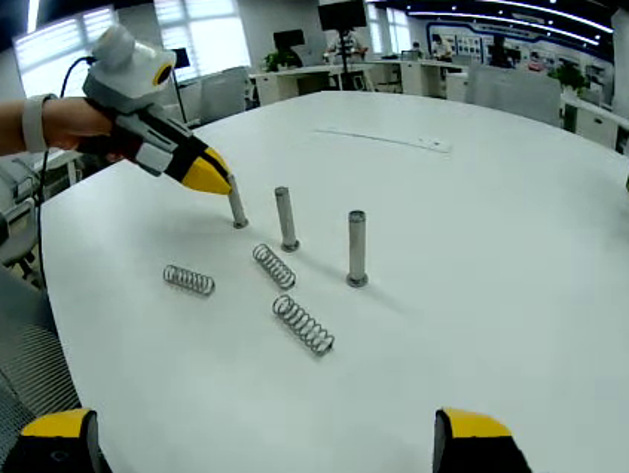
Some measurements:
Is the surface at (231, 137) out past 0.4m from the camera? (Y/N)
Y.
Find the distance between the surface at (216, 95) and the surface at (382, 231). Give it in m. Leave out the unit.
2.679
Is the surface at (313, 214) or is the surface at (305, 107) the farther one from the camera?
surface at (305, 107)
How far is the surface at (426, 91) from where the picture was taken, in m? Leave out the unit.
4.834
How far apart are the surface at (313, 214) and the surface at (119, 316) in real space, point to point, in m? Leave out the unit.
0.221
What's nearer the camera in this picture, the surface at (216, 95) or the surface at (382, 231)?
surface at (382, 231)
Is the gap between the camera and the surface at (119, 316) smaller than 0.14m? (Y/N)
N.
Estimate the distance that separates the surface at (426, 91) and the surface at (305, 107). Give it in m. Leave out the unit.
4.883
